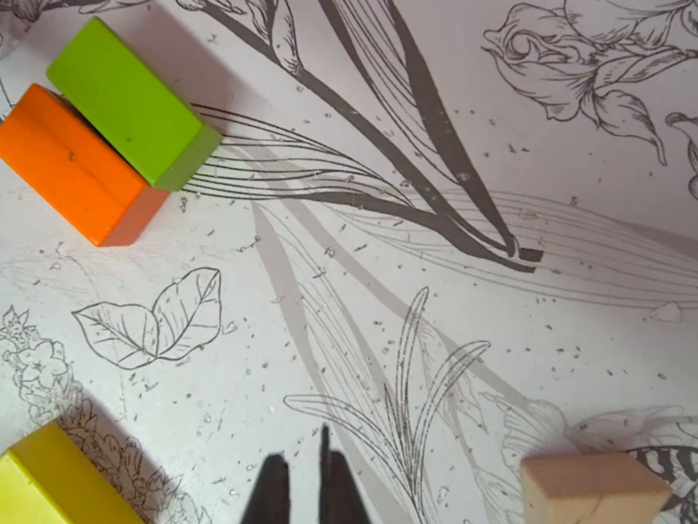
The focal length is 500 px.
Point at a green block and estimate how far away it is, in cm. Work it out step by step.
Position in the image: (133, 110)
Edges: (104, 137), (159, 79)
Size in pixels = √((159 − 104)² + (137 − 79)²) = 80 px
True size ≈ 2.9 cm
Depth = focal length × true size ÷ size in pixels = 500 × 2.9 ÷ 80 = 18.1 cm
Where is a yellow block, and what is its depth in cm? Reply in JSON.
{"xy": [44, 509], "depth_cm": 18.2}
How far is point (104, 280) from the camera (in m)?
0.217
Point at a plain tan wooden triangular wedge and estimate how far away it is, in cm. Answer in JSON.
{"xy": [593, 499], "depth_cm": 16.8}
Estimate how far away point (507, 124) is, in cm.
20.6
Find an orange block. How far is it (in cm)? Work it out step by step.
Position in the image: (44, 141)
Edges: (48, 202), (103, 140)
Size in pixels = √((103 − 48)² + (202 − 140)²) = 83 px
True size ≈ 3.0 cm
Depth = focal length × true size ÷ size in pixels = 500 × 3.0 ÷ 83 = 18.1 cm
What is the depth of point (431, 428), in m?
0.201
